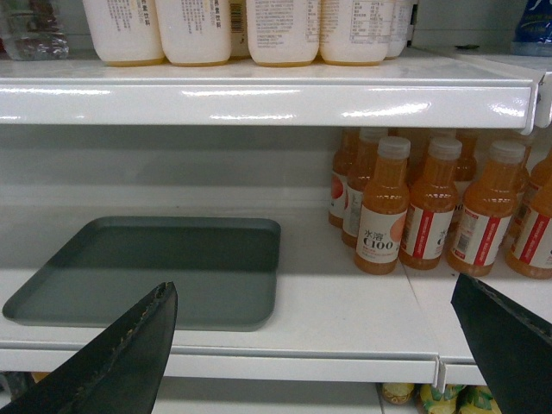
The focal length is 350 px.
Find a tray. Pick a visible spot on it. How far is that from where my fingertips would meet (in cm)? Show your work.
Where the fingertips would meet: at (312, 292), depth: about 10.1 cm
Tray: at (191, 276), depth: about 49.8 cm
Ahead = object depth - fingertip depth = 49.8 - 10.1 = 39.7 cm
Right of the fingertips: about -13.8 cm
Down from the fingertips: about 6.7 cm
Total distance = sqrt(ahead^2 + right^2 + down^2) = sqrt(39.7^2 + (-13.8)^2 + 6.7^2) = 42.6 cm
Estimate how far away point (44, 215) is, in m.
0.670
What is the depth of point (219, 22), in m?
0.296
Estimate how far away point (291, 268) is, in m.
0.521
